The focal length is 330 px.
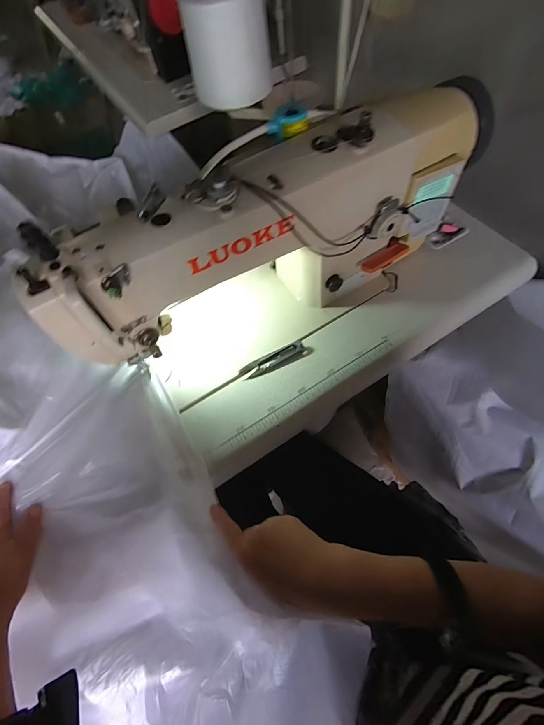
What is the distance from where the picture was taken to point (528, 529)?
58.0cm

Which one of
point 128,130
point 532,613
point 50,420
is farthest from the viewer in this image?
point 128,130

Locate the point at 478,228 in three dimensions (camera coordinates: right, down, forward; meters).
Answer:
(0.364, -0.235, 0.579)

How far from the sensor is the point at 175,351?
0.522 meters

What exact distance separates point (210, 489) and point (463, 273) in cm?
53.8

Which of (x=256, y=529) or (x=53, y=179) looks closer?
(x=256, y=529)

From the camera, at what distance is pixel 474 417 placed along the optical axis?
25.06 inches

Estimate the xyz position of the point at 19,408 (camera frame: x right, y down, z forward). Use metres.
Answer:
(-0.355, 0.065, 0.463)

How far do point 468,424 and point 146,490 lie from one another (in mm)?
587

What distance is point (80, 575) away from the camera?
387mm

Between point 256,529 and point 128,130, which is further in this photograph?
point 128,130

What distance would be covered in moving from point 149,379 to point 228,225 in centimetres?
26.6

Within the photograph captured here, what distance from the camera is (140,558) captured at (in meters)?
0.394

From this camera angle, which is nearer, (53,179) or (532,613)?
(532,613)

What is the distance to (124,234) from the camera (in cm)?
32.3

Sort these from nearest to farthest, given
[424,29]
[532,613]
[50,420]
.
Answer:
[532,613]
[50,420]
[424,29]

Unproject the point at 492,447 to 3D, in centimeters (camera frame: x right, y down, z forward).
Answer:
(41.2, 15.8, 61.3)

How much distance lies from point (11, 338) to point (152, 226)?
1.098 ft

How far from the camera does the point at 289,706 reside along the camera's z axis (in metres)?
0.361

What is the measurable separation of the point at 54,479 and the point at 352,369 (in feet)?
1.399

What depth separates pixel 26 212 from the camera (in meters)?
0.809

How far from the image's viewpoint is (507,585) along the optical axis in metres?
0.317

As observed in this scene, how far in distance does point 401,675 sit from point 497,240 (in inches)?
24.60
